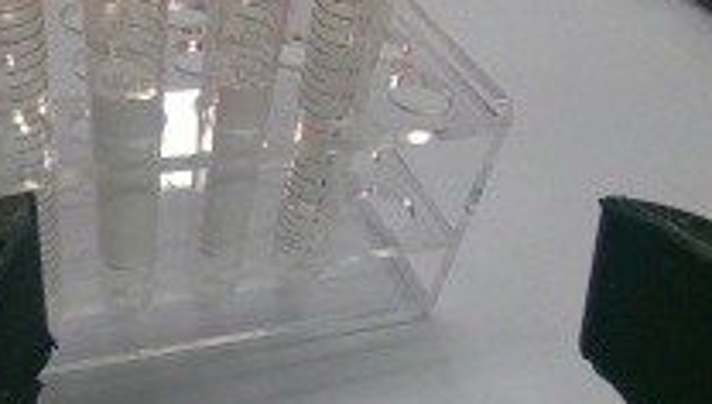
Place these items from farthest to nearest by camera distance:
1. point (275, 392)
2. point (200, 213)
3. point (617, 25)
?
point (617, 25)
point (275, 392)
point (200, 213)

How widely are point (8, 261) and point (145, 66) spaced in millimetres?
76

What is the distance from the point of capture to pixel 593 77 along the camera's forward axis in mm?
362

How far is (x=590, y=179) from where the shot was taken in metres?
0.300

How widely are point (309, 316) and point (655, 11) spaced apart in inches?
11.98

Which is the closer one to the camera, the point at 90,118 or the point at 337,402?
the point at 90,118

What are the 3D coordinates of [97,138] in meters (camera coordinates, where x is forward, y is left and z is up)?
(0.151, 0.055, 0.013)

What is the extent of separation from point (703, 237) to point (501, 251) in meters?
0.170

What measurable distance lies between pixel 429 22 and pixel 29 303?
0.151 meters

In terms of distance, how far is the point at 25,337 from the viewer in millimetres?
82

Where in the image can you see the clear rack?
[439, 142]

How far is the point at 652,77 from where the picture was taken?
372mm

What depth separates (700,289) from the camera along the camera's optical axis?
0.086m

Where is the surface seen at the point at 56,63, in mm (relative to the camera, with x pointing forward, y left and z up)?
(172, 73, 34)

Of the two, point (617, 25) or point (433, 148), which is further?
point (617, 25)

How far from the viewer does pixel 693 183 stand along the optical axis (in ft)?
1.017

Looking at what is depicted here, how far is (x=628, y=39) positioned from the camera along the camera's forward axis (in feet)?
1.310

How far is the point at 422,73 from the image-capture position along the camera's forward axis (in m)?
0.193
